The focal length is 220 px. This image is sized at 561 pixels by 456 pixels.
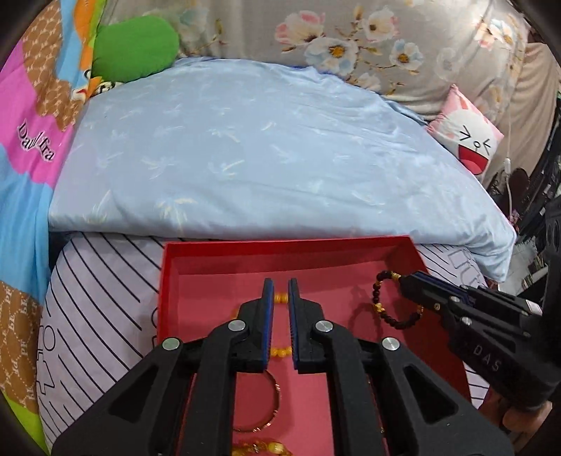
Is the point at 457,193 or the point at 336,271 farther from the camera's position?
the point at 457,193

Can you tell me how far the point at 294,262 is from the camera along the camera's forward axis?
19.3 centimetres

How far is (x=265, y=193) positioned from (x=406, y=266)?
6.86 inches

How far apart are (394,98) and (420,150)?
19.89 inches

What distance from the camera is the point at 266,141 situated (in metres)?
0.289

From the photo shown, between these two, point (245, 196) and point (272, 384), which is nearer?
point (272, 384)

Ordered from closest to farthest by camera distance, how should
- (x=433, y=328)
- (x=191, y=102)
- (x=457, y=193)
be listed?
(x=433, y=328) < (x=191, y=102) < (x=457, y=193)

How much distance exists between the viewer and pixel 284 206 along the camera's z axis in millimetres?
215

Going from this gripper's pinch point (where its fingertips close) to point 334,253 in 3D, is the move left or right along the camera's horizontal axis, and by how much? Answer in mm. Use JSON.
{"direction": "right", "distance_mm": 51}

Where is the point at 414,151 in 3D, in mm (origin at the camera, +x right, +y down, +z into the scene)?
(351, -199, 459)

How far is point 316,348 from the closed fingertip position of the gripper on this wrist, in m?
0.066

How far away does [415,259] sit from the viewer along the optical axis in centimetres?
19.7

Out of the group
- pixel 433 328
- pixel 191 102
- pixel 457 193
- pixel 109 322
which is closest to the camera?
pixel 109 322

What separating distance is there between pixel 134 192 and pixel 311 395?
0.244 meters

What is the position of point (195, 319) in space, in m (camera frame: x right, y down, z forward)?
(-0.070, 0.075, 0.156)

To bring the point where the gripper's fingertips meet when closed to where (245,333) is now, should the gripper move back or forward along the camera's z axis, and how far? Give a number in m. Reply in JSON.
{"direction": "back", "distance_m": 0.060}

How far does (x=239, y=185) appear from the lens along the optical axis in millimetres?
219

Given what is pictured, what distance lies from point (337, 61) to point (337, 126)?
0.577 meters

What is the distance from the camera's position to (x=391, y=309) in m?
0.199

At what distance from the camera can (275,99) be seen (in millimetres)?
427

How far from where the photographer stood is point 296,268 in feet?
0.668

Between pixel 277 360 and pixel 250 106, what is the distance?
410 millimetres

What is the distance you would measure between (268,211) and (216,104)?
285 millimetres

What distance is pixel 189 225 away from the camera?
17.8 cm

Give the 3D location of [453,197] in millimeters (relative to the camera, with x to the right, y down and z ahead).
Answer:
(385, -68, 364)

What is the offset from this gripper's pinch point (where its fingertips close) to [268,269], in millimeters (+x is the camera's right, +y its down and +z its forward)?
(-11, 3, 64)

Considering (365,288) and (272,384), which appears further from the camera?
(365,288)
